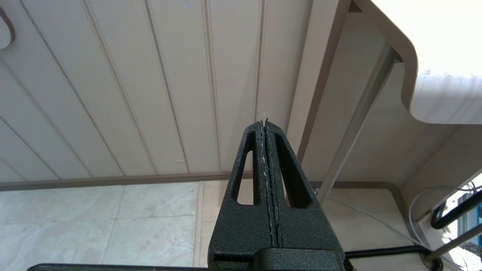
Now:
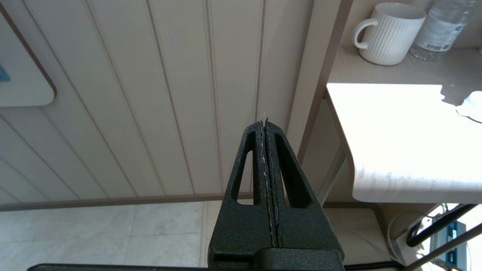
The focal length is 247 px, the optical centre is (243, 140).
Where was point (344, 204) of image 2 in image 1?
[355, 184]
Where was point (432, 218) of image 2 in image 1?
[459, 198]
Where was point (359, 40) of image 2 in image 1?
out of view
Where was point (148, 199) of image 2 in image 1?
[136, 178]
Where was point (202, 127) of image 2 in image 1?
[195, 83]
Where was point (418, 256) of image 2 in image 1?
[444, 240]
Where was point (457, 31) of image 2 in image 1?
out of view
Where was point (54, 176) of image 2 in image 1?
[27, 149]
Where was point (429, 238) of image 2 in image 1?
[456, 221]
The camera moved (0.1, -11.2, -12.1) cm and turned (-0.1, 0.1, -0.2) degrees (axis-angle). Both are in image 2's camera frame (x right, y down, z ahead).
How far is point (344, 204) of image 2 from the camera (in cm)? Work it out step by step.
In image 1: (355, 184)
Lens distortion: small
Without the rotation = (355, 184) rotated by (0.1, -0.1, 0.2) degrees = (354, 184)
Parallax in y = 184 − 204 = -20 px
Pixels from centre = 184 − 140 = 44 px
Depth = (focal length × move down − pixels from centre × move ahead) ÷ parallax = (247 × (-11.2) − 44 × (-12.1)) ÷ (-20) = (-2766.4 − (-532.4)) ÷ (-20) = -2234 ÷ (-20) = 111.7 cm
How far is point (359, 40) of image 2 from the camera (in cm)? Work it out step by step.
In image 1: out of view, so can't triangulate
Depth by eye ≈ 54.2 cm
